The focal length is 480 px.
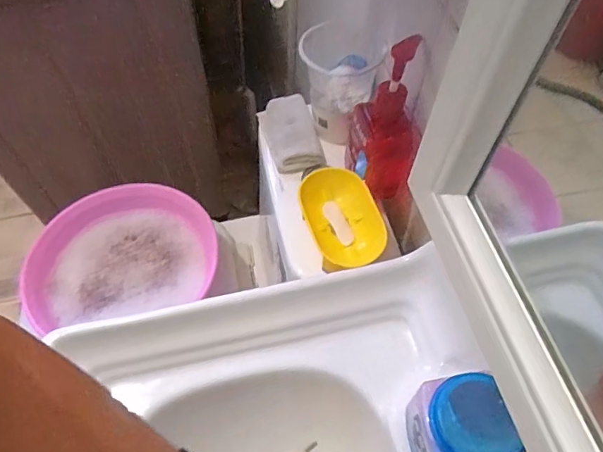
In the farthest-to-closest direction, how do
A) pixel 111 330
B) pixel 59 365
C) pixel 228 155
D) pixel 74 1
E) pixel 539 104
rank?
pixel 539 104 → pixel 228 155 → pixel 74 1 → pixel 111 330 → pixel 59 365

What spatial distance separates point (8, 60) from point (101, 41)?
18.7 centimetres

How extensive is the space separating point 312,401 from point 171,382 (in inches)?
6.66

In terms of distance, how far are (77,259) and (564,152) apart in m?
1.79

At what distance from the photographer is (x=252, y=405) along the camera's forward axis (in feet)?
1.92

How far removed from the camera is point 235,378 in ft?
1.83

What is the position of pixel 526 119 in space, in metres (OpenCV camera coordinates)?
(0.937, -0.445, 1.992)

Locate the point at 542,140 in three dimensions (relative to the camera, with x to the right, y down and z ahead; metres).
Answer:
(0.974, -0.346, 1.930)

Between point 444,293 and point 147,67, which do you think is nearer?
point 444,293

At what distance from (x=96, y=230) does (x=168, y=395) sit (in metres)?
0.48

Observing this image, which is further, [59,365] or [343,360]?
[343,360]

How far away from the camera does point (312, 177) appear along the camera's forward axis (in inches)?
25.83

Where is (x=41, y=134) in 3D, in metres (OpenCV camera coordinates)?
(-0.603, -0.213, 1.114)

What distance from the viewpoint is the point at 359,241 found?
62.9 centimetres

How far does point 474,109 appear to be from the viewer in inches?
8.83

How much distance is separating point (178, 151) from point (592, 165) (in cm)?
155.8

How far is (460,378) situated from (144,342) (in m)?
0.34

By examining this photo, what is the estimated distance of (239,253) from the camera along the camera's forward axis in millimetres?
1026

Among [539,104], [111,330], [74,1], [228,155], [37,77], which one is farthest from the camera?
[539,104]

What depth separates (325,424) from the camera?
591 millimetres

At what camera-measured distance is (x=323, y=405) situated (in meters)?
0.58

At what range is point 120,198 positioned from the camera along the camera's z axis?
2.996 ft

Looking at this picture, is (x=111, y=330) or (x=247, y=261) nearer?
(x=111, y=330)
